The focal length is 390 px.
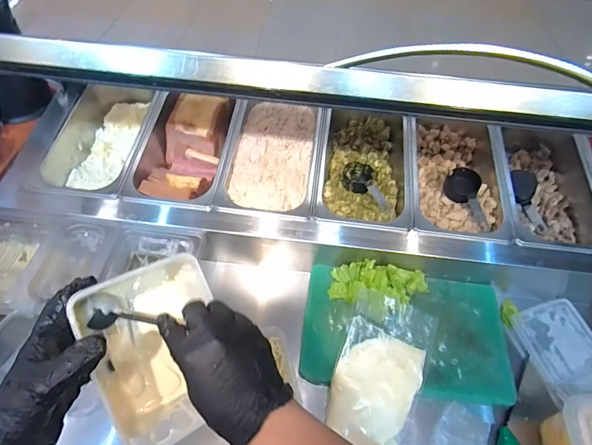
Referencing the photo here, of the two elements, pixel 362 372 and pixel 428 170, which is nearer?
pixel 362 372

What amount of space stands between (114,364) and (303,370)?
287 mm

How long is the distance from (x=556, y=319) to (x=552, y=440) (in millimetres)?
206

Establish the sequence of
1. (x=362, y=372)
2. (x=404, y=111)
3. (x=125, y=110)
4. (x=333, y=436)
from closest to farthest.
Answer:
(x=333, y=436) → (x=404, y=111) → (x=362, y=372) → (x=125, y=110)

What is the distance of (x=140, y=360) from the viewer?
1.453ft

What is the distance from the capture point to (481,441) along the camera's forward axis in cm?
56.8

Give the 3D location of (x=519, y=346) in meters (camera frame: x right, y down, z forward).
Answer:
(0.384, 0.212, 0.665)

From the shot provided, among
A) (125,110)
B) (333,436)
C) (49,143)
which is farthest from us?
(125,110)

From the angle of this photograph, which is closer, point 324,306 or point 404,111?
point 404,111

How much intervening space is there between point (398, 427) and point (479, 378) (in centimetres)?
15.7

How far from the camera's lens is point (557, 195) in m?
0.790

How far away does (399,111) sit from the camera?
1.606 ft

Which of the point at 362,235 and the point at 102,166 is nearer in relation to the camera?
the point at 362,235

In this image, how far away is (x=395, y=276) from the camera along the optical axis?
66.1 cm

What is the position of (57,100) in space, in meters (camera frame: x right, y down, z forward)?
(-0.497, -0.255, 0.808)

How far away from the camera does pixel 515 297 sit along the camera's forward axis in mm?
733

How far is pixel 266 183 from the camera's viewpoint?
2.351 feet

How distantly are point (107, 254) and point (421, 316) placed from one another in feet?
1.736

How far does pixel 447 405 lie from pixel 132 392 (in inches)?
17.83

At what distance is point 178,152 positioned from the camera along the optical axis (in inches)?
31.19

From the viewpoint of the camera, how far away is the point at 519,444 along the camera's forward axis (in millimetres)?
553

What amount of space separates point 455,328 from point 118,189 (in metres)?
0.635

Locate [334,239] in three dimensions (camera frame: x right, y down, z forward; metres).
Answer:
(0.068, 0.030, 0.691)
